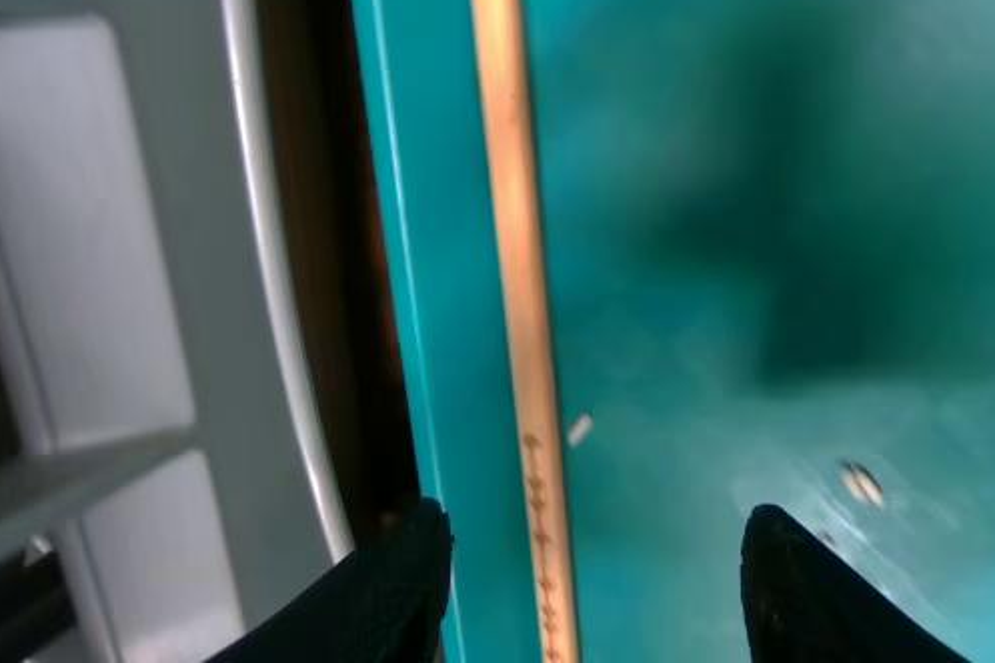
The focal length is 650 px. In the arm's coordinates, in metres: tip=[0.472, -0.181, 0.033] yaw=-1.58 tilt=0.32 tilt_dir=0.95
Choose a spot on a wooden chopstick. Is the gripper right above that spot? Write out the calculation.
Wooden chopstick: at (515, 303)
Spot straight below the gripper: (635, 435)
Error right in the picture: about -0.023 m
Error up in the picture: about 0.026 m
Picture right, in the arm's axes = (cos(yaw), sin(yaw)) = (cos(-1.58), sin(-1.58)) = (-0.009, -1.000)
Picture up, in the arm's axes = (-sin(yaw), cos(yaw)) = (1.000, -0.009)
Move = error right * picture right + error up * picture up = -0.023 * (-0.009, -1.000) + 0.026 * (1.000, -0.009) = (0.026, 0.023) m
New position = tip + move = (0.472, -0.181) + (0.026, 0.023) = (0.498, -0.158) m
Length of the move = sqrt(0.026^2 + 0.023^2) = 0.035 m
Lined up (within 0.02 m)? 0.035 >= 0.02, so no
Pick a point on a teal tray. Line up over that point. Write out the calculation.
Teal tray: at (915, 303)
Spot straight below the gripper: (635, 435)
Error right in the picture: about 0.046 m
Error up in the picture: about 0.030 m
Picture right, in the arm's axes = (cos(yaw), sin(yaw)) = (cos(-1.58), sin(-1.58)) = (-0.009, -1.000)
Picture up, in the arm's axes = (-sin(yaw), cos(yaw)) = (1.000, -0.009)
Move = error right * picture right + error up * picture up = 0.046 * (-0.009, -1.000) + 0.030 * (1.000, -0.009) = (0.030, -0.046) m
New position = tip + move = (0.472, -0.181) + (0.030, -0.046) = (0.502, -0.227) m
Length of the move = sqrt(0.030^2 + (-0.046)^2) = 0.055 m
Lined up to begin with (within 0.02 m)? 0.055 >= 0.02, so no
